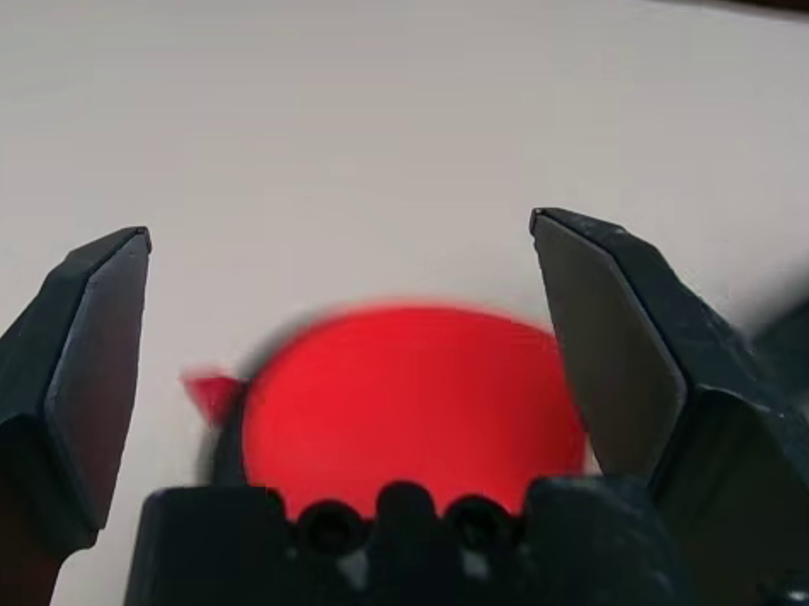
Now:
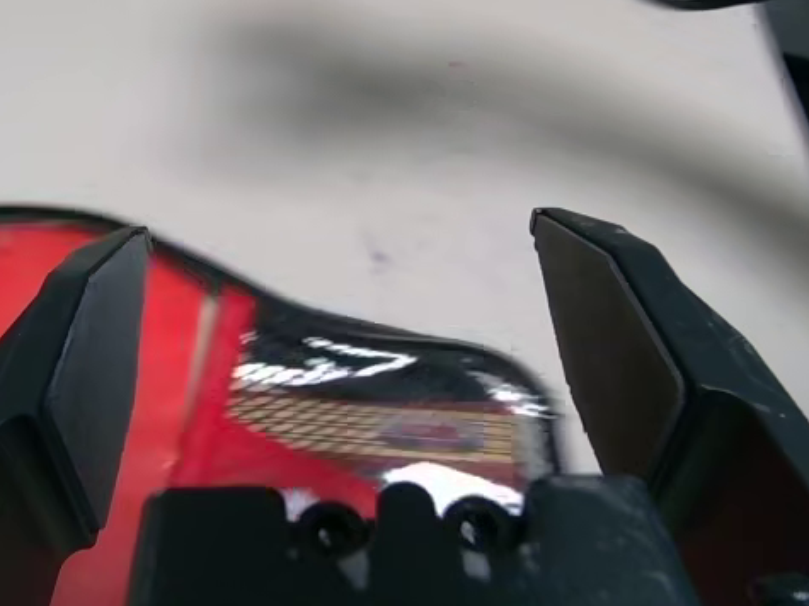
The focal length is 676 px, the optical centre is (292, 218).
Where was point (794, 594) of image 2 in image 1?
on the gripper
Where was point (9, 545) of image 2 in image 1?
on the gripper
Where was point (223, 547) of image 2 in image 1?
on the gripper
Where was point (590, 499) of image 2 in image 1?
on the gripper
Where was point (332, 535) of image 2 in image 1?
on the gripper
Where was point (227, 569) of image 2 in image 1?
on the gripper
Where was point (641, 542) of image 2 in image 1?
on the gripper
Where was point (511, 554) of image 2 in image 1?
on the gripper
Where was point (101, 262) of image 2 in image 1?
on the gripper
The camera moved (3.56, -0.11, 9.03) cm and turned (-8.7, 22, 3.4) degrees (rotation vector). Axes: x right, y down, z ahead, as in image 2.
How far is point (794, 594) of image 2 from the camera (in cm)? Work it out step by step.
In image 1: it moves with the camera, so can't triangulate
Depth ≈ 6.1 cm
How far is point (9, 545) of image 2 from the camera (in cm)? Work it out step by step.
In image 1: it moves with the camera, so can't triangulate
Depth ≈ 7.5 cm
